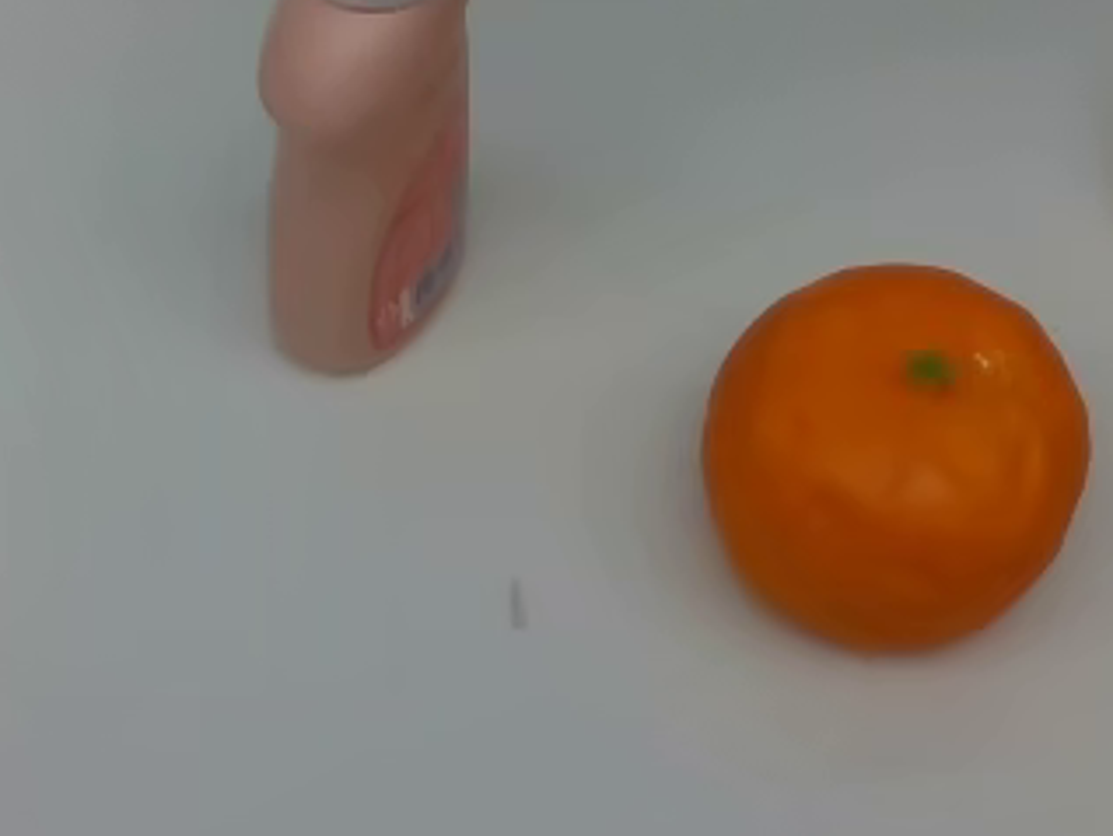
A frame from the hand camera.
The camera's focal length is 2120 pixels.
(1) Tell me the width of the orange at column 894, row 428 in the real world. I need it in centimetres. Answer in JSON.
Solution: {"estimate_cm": 6.9}
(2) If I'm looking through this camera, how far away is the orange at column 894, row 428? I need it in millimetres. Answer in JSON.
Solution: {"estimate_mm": 384}
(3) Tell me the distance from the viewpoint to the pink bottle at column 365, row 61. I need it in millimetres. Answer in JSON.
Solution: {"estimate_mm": 389}
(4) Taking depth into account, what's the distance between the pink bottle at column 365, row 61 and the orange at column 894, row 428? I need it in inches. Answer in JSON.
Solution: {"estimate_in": 4.6}
